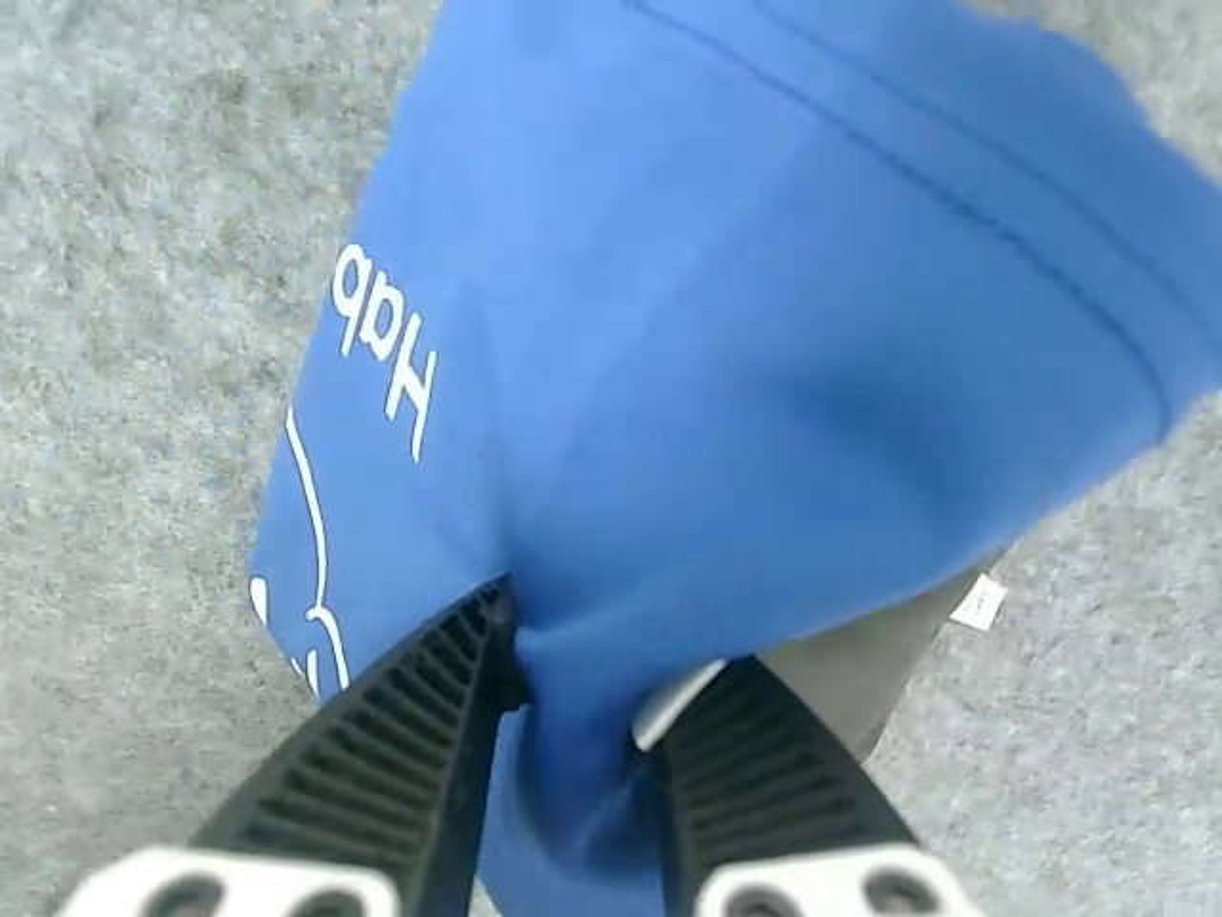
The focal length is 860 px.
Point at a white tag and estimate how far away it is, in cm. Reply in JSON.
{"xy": [978, 610], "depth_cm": 24.9}
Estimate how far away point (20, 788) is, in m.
0.244
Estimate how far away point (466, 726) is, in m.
0.098
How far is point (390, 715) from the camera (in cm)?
9.7
